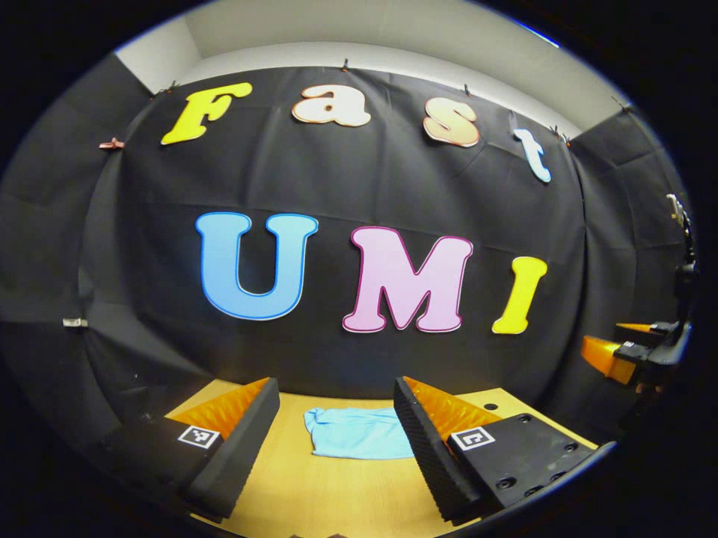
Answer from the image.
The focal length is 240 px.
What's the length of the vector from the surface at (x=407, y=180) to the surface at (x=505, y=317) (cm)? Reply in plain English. The surface at (x=505, y=317) lies at a distance from the surface at (x=407, y=180) of about 55.6 centimetres.
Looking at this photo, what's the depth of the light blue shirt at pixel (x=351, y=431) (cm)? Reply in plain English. The z-distance from the camera to the light blue shirt at pixel (x=351, y=431) is 51.9 centimetres.
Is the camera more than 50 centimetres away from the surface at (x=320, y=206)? Yes
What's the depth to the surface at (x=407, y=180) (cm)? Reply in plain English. Looking through the camera, the surface at (x=407, y=180) is about 61.5 centimetres away.
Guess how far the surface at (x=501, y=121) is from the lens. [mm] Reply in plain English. The camera sees the surface at (x=501, y=121) at a depth of 611 millimetres.
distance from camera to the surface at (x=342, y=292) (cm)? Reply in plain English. The camera is separated from the surface at (x=342, y=292) by 60.5 centimetres.
